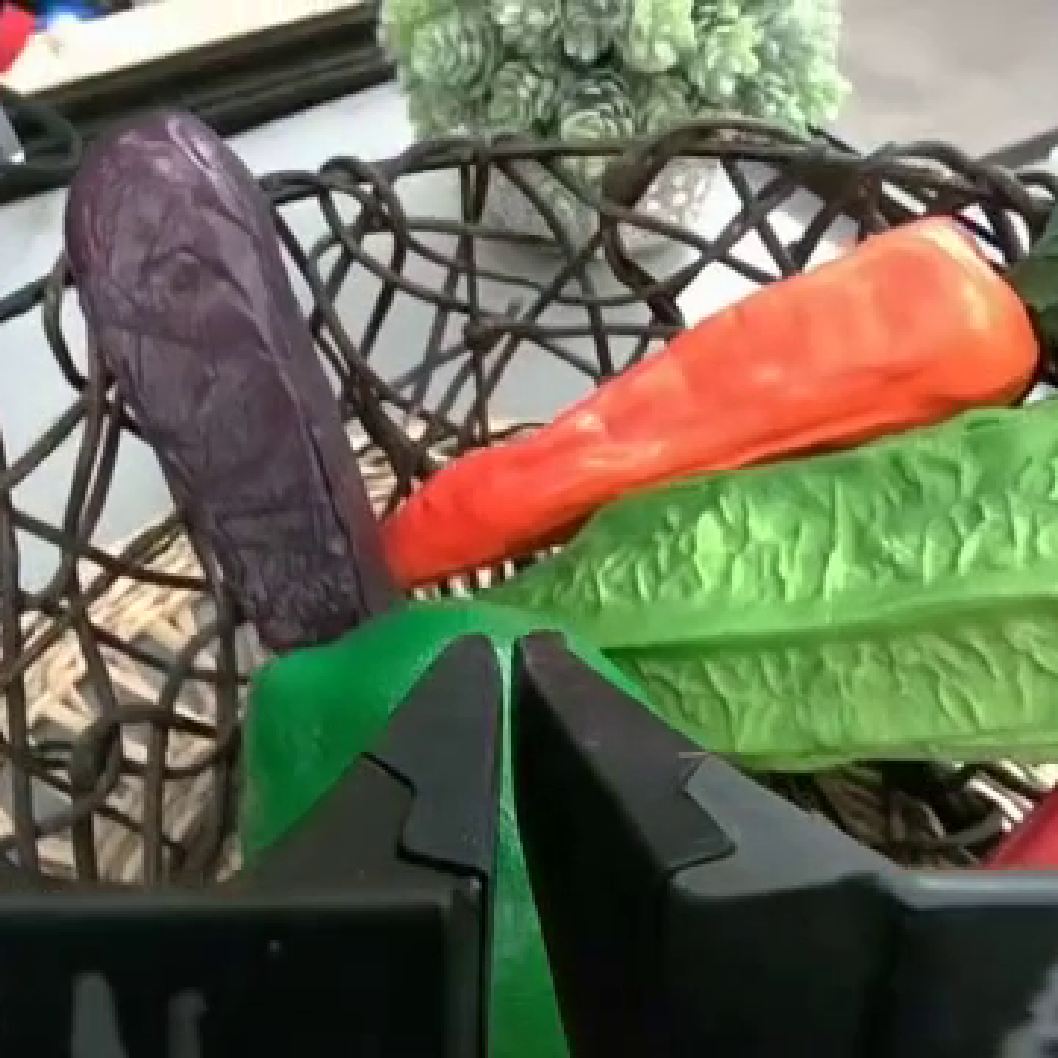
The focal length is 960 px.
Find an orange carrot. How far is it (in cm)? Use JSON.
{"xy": [883, 342], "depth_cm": 16.1}
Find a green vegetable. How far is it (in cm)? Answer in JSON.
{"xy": [1053, 583], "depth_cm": 13.0}
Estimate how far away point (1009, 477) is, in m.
0.141
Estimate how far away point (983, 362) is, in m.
0.156
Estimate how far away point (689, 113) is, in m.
0.268
